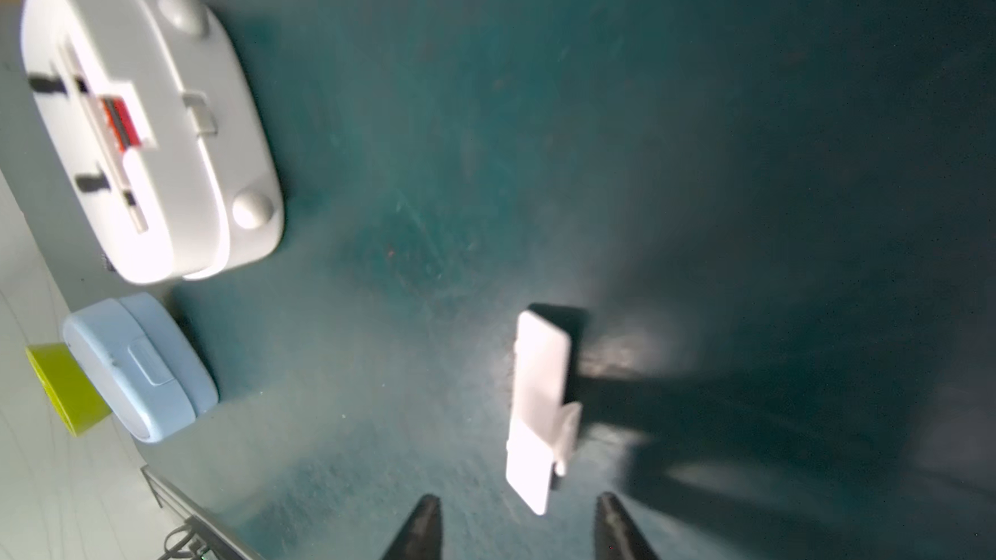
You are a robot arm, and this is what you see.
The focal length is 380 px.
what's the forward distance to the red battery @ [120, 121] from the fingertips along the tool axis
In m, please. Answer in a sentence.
Depth-wise, along the approach, the red battery @ [120, 121] lies in front of the fingers by 0.067 metres.
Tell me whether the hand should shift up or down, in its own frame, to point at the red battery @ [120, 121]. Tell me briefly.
Go up.
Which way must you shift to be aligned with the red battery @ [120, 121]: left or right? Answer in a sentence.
With respect to the fingers, the red battery @ [120, 121] is located on the left.
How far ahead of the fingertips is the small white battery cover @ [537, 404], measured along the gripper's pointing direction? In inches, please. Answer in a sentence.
The forward offset of the small white battery cover @ [537, 404] from the gripper's fingertips along the tool axis is 0.8 inches.
